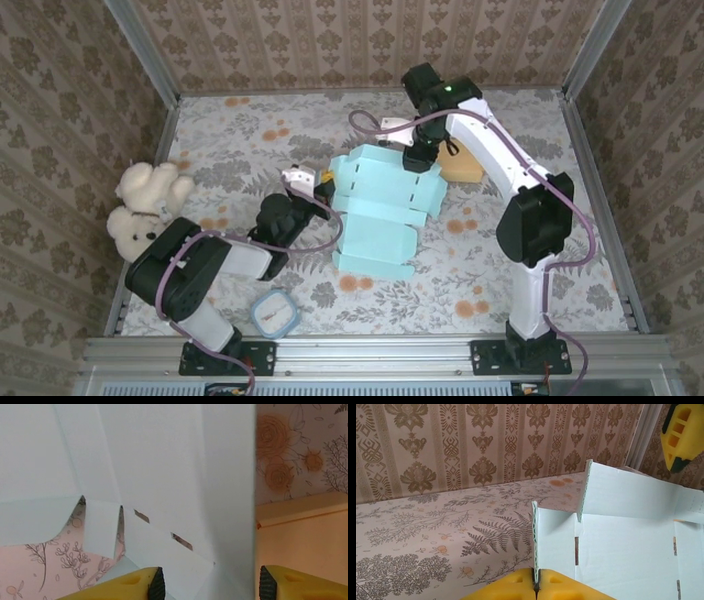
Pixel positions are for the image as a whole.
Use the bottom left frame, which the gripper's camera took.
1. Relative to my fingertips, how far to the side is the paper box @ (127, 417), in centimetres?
left 5.0 cm
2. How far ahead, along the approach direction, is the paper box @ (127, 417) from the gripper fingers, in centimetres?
about 8.9 cm
